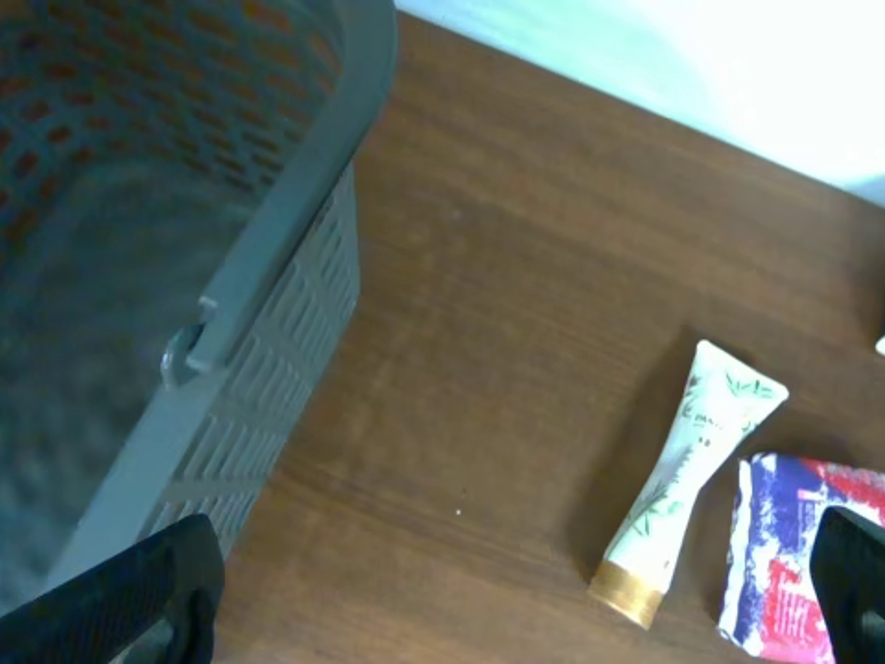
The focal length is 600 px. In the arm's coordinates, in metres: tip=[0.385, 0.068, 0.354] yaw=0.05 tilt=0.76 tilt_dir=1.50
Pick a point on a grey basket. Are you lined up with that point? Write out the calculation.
Grey basket: pixel (148, 122)
Where the gripper would land, going straight down: (462, 521)
Error right in the image: about -0.228 m
Error up in the image: about 0.262 m
Image right, in the arm's axes = (cos(yaw), sin(yaw)) = (cos(0.05), sin(0.05)) = (0.999, 0.050)
Image up, in the arm's axes = (-sin(yaw), cos(yaw)) = (-0.050, 0.999)
Move = error right * image right + error up * image up = -0.228 * (0.999, 0.050) + 0.262 * (-0.050, 0.999) = (-0.241, 0.250) m
New position = tip + move = (0.385, 0.068) + (-0.241, 0.250) = (0.144, 0.318) m
Length of the move = sqrt((-0.241)^2 + 0.250^2) = 0.347 m
Lined up (within 0.02 m)? 0.347 >= 0.02, so no
